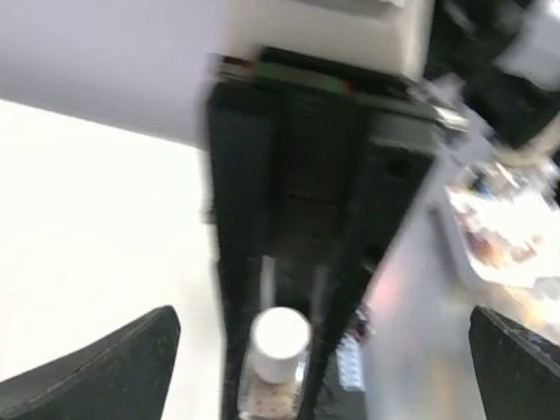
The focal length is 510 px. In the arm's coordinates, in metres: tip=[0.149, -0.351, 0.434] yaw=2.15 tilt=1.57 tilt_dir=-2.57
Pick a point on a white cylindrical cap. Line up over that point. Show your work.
White cylindrical cap: at (280, 329)
Where the gripper would land: (311, 331)
Error right in the picture ≈ -0.009 m
Error up in the picture ≈ 0.000 m
Picture right, in the arm's axes = (cos(yaw), sin(yaw)) = (cos(2.15), sin(2.15)) = (-0.547, 0.837)
Picture up, in the arm's axes = (-sin(yaw), cos(yaw)) = (-0.837, -0.547)
Move = error right × picture right + error up × picture up = -0.009 × (-0.547, 0.837) + 0.000 × (-0.837, -0.547) = (0.005, -0.008) m
Goal = tip + move = (0.149, -0.351) + (0.005, -0.008) = (0.154, -0.359) m
Length of the move = √(0.005² + (-0.008)²) = 0.009 m
Lined up before the move (within 0.02 m)? 0.009 < 0.02, so yes
